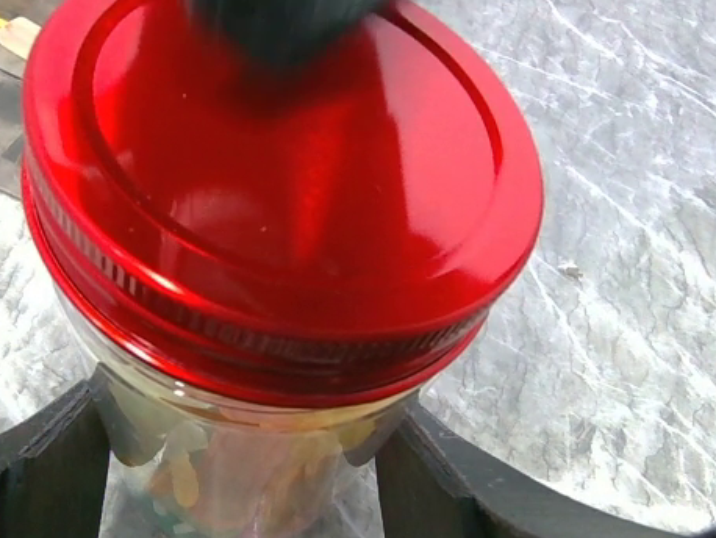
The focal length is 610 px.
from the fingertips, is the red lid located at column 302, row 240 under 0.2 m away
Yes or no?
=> Yes
